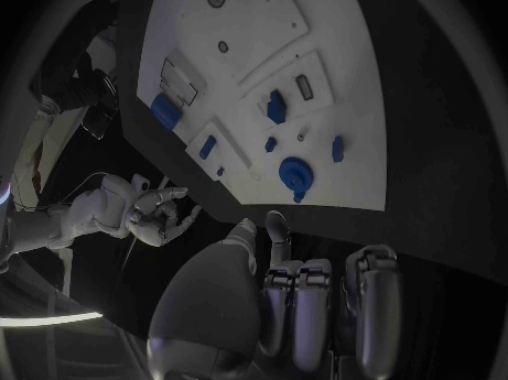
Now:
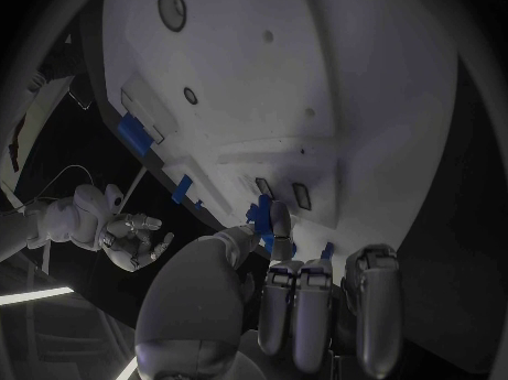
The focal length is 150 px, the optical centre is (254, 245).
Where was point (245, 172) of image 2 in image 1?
[262, 92]
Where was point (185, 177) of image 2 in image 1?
[209, 139]
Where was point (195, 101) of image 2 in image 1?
[226, 49]
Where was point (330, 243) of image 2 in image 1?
[337, 136]
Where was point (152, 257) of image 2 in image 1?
[180, 229]
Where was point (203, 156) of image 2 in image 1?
[226, 108]
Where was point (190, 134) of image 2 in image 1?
[216, 90]
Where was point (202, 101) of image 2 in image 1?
[231, 46]
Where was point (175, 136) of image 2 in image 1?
[203, 99]
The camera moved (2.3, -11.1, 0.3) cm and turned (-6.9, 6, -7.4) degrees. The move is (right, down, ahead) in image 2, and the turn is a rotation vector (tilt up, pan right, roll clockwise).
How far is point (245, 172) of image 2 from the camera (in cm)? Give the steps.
Same point in image 1: (262, 92)
Lens distortion: too large to triangulate
Depth ≈ 12.3 cm
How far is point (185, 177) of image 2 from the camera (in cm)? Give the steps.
Same point in image 1: (209, 139)
Lens distortion: too large to triangulate
Depth ≈ 20.3 cm
